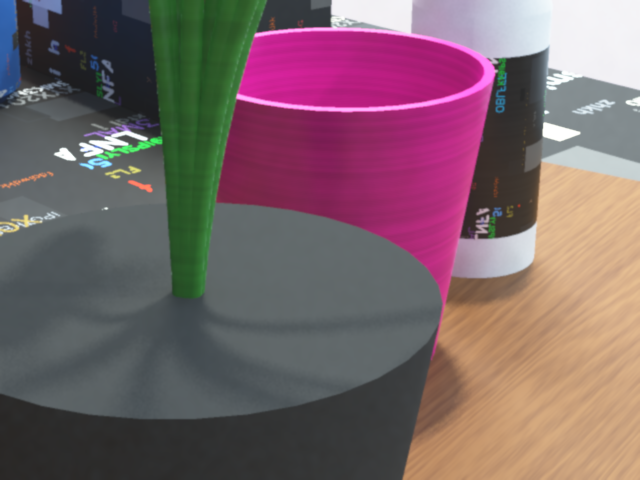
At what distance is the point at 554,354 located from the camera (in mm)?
481

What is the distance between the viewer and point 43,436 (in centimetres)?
25.8

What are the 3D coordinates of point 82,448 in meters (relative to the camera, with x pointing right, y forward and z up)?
(-0.041, 0.256, -0.036)

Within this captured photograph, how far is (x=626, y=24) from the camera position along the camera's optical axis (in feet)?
9.813

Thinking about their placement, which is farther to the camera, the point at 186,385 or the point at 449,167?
the point at 449,167

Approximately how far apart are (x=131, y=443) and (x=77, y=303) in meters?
0.047

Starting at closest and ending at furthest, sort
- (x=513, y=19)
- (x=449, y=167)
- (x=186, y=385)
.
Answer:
(x=186, y=385) → (x=449, y=167) → (x=513, y=19)

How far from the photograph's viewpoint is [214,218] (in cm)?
33.5

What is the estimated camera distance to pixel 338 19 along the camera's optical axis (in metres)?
0.895

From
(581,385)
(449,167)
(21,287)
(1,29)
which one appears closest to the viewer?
(21,287)

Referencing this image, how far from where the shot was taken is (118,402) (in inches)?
10.06

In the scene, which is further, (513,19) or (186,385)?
(513,19)

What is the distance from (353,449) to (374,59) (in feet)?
0.792

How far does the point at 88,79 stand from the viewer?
0.743m

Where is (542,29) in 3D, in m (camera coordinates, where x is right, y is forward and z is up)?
(0.076, 0.512, 0.072)

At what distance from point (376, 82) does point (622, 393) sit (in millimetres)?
128

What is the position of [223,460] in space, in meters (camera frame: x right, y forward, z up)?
(-0.016, 0.256, -0.038)

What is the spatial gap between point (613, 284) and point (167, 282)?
10.52 inches

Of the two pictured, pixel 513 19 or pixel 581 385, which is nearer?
pixel 581 385

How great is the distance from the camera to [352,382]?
10.37 inches

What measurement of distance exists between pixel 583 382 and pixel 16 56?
37.4 centimetres

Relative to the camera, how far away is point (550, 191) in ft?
2.036

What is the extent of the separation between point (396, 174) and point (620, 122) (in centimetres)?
32.0
